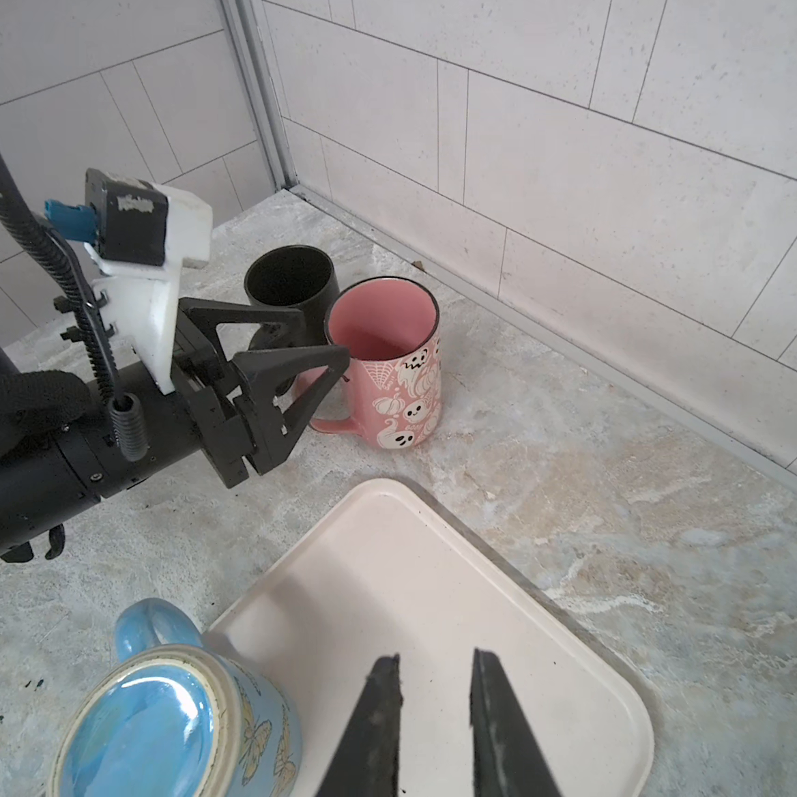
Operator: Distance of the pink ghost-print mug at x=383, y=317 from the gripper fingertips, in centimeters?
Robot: 32.5 cm in a straight line.
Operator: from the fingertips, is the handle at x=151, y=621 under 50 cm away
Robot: yes
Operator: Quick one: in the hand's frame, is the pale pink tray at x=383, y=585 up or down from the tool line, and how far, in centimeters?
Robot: Go 17.8 cm down.
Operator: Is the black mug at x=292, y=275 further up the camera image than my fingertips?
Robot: Yes.
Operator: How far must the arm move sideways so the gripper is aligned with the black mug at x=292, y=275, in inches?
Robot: Approximately 5.3 in left.
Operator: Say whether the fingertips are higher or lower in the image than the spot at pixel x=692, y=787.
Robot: In the image, the fingertips appear higher than the spot at pixel x=692, y=787.
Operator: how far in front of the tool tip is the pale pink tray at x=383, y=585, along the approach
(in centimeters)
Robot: The pale pink tray at x=383, y=585 is 20.1 cm ahead.
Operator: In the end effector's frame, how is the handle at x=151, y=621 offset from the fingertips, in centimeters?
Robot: Go 15.4 cm left, 12.0 cm down and 12.1 cm forward.
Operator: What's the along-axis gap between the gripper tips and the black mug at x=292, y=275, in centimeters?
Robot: About 40.1 cm.
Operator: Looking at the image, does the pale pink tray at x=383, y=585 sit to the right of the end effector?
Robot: no
